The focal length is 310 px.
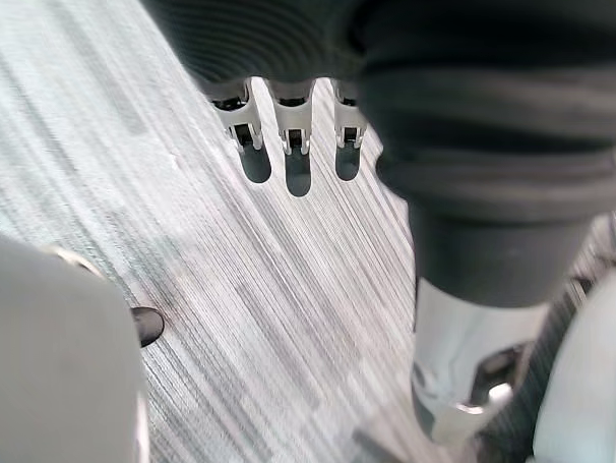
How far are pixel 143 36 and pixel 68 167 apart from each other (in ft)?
0.90

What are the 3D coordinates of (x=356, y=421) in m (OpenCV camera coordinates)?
(0.104, 0.408, 0.656)

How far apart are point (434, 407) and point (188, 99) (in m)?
0.63

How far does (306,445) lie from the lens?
0.60m

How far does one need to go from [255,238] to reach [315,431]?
1.325 feet

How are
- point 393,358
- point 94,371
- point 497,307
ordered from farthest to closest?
point 393,358, point 94,371, point 497,307

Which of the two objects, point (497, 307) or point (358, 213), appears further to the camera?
point (358, 213)

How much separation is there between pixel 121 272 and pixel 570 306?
108.0cm

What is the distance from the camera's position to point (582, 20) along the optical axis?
40mm

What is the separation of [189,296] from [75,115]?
0.34 m

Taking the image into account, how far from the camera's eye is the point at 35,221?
45.1 centimetres

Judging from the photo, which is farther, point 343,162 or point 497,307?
point 343,162

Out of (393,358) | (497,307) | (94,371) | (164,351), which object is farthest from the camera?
(393,358)

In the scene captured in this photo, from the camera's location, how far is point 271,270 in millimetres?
613

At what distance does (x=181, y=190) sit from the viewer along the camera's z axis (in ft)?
1.81

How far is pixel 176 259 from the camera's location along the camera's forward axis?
0.53 m

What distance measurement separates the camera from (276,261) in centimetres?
62.1

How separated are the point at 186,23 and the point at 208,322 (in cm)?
54.2

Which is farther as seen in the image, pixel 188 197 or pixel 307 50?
pixel 188 197

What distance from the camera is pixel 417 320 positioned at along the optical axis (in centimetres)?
8.0

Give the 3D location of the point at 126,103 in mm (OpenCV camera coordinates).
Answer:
(-307, -217, 530)

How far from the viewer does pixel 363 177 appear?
76.4cm

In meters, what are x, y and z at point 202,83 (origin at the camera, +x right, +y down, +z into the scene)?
(-0.030, -0.043, 0.091)
